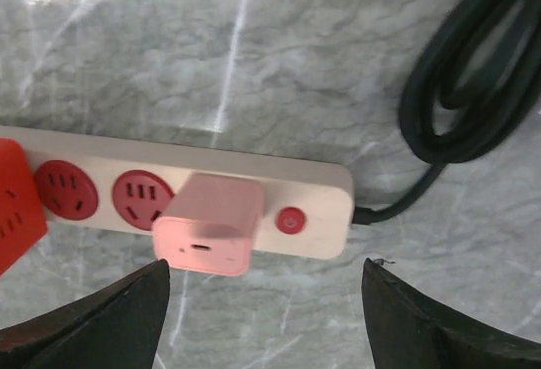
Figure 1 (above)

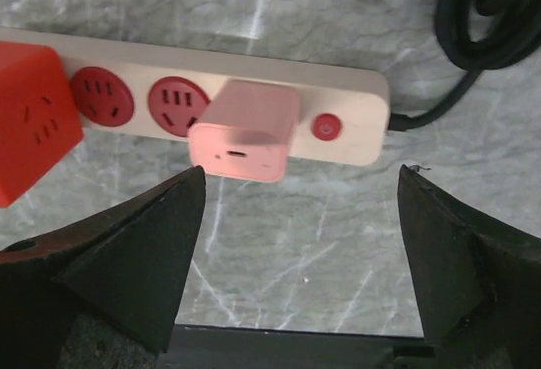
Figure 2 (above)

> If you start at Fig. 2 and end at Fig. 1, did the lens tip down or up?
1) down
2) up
2) up
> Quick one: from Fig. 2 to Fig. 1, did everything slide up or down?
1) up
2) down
2) down
